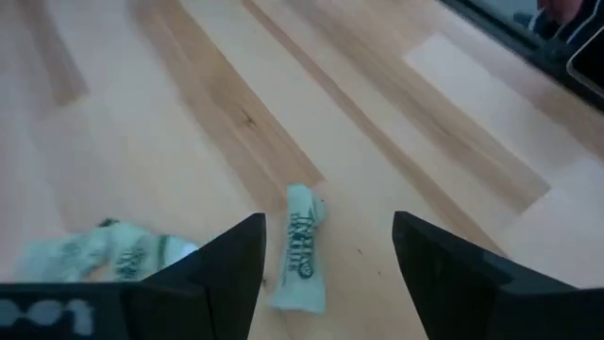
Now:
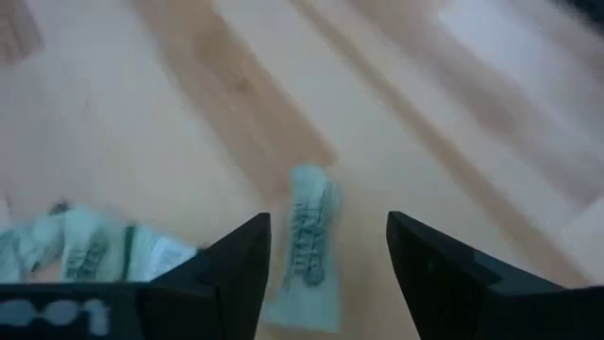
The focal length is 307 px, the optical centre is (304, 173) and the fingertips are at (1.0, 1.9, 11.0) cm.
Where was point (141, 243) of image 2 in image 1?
[171, 248]
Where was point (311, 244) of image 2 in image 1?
[303, 245]
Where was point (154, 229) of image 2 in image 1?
[181, 238]
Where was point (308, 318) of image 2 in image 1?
[301, 304]
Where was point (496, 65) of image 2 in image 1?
[454, 99]
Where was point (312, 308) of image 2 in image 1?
[305, 295]
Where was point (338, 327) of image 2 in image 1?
[325, 310]
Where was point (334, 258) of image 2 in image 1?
[321, 256]
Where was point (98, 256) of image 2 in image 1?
[138, 259]
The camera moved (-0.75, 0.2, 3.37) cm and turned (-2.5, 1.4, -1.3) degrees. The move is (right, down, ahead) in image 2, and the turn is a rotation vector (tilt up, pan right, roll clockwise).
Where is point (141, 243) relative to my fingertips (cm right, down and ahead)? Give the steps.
Match in image 1: (171, 248)
Lens distortion: small
Corrected for the turn = (171, 248) rotated by (2.5, -1.4, 1.3) degrees = (162, 232)
Disparity in x = 162 - 141 = 21 px
Pixels from centre = 162 - 304 = -142 px
Depth = (focal length * move right - pixels from centre * move ahead) / disparity = (307 * (-0.75) - (-142) * 3.37) / 21 = (-230.25 - (-478.54)) / 21 = 248.29 / 21 = 11.8 cm
Right of the camera = (x - centre x) * depth / focal length = (141 - 304) * 11.8 / 307 = -6.3 cm
Down from the camera = (y - centre y) * depth / focal length = (243 - 173) * 11.8 / 307 = 2.7 cm
Offset = (right, down, depth) - fingertips = (-6.3, 2.7, 11.8) - (1.0, 1.9, 11.0) = (-7.3, 0.8, 0.8) cm
Between the fingers? no
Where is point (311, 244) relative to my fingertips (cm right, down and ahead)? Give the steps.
Match in image 1: (303, 245)
Lens distortion: small
Corrected for the turn = (303, 245) rotated by (2.5, -1.4, 1.3) degrees = (294, 231)
Disparity in x = 294 - 311 = -17 px
Pixels from centre = 294 - 304 = -10 px
Depth = (focal length * move right - pixels from centre * move ahead) / disparity = (307 * (-0.75) - (-10) * 3.37) / (-17) = (-230.25 - (-33.7)) / (-17) = -196.55 / (-17) = 11.6 cm
Right of the camera = (x - centre x) * depth / focal length = (311 - 304) * 11.6 / 307 = 0.3 cm
Down from the camera = (y - centre y) * depth / focal length = (244 - 173) * 11.6 / 307 = 2.7 cm
Offset = (right, down, depth) - fingertips = (0.3, 2.7, 11.6) - (1.0, 1.9, 11.0) = (-0.7, 0.8, 0.6) cm
Between the fingers? yes
